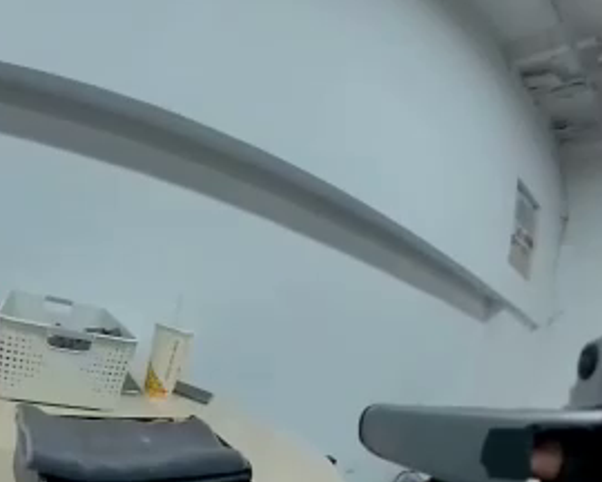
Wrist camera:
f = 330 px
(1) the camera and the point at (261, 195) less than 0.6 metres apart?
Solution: no
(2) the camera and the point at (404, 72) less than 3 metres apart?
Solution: yes
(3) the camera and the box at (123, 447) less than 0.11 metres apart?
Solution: no
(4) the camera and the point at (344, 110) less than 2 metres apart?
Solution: yes
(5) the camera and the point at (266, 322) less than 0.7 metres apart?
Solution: no
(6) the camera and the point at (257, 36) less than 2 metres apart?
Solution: yes
